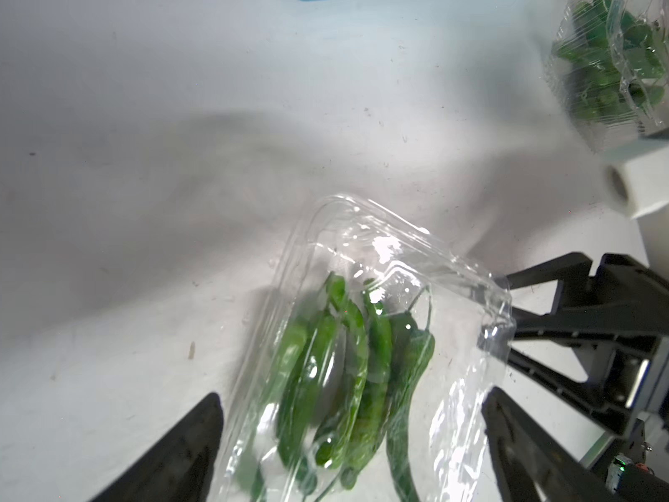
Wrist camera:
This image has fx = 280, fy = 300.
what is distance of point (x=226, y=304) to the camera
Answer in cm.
14.9
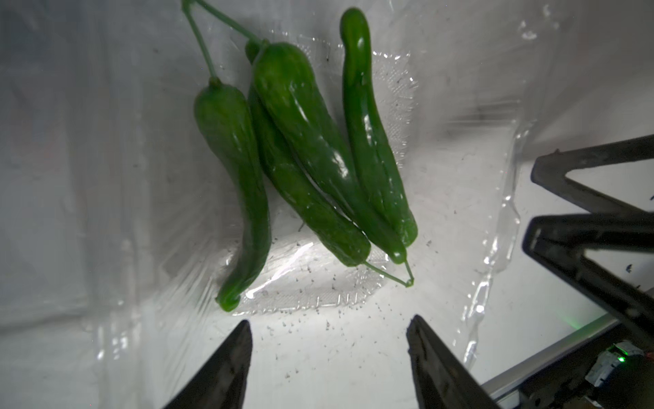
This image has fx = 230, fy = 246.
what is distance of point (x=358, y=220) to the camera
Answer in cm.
10.8
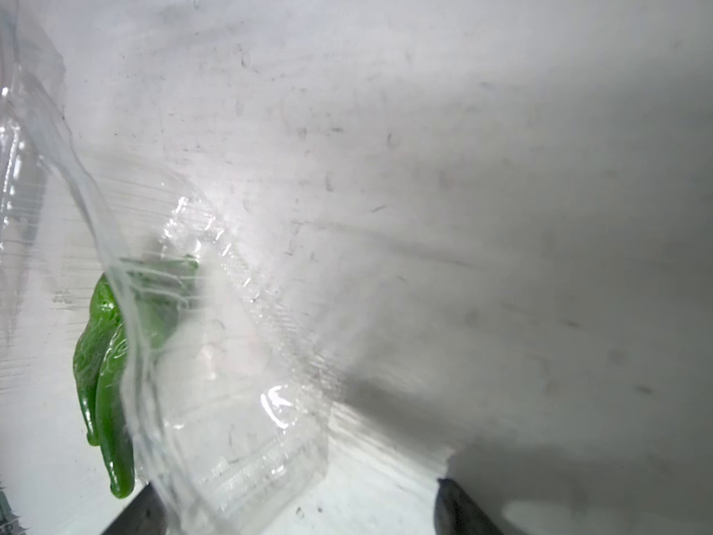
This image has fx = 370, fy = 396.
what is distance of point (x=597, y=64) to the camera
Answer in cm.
7.7
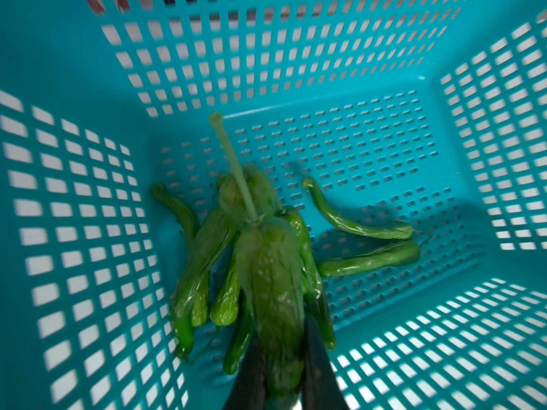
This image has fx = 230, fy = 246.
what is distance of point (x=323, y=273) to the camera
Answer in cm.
17.7
